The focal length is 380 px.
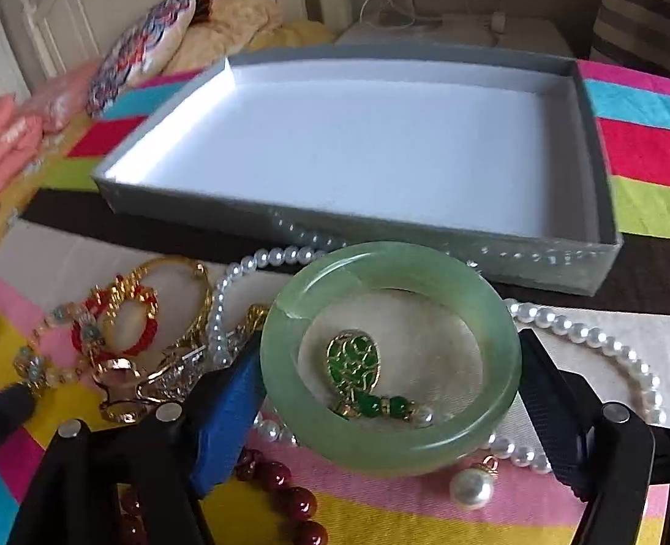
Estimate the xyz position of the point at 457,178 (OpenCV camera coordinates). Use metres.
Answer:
(0.062, -0.048, 0.183)

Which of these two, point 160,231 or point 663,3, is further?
point 663,3

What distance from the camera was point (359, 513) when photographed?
0.107 m

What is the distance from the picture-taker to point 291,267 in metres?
0.170

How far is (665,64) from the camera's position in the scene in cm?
38.2

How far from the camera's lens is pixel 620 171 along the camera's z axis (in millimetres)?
164

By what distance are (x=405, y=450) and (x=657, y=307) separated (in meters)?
0.127

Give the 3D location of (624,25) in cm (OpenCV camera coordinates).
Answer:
(48.5, -42.4, 39.9)

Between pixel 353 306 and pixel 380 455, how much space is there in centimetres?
7.4

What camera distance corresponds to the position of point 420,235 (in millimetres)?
136

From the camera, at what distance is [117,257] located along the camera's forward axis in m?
0.210

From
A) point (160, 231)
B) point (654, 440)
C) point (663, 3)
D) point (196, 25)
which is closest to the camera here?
point (654, 440)

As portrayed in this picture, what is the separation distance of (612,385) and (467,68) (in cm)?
22.3

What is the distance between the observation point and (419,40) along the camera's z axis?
0.655m

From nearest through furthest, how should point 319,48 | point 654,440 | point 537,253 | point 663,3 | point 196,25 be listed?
point 654,440
point 537,253
point 319,48
point 663,3
point 196,25

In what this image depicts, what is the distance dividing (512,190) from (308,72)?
7.87 inches

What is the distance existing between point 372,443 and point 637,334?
11.6cm

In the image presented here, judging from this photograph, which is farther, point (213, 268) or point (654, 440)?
point (213, 268)

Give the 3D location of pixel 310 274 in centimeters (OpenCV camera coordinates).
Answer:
(-0.8, 0.1, 12.0)

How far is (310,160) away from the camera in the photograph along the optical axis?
0.217 m

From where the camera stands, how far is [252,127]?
0.257m

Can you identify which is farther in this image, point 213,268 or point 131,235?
point 131,235

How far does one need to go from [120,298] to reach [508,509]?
7.91 inches
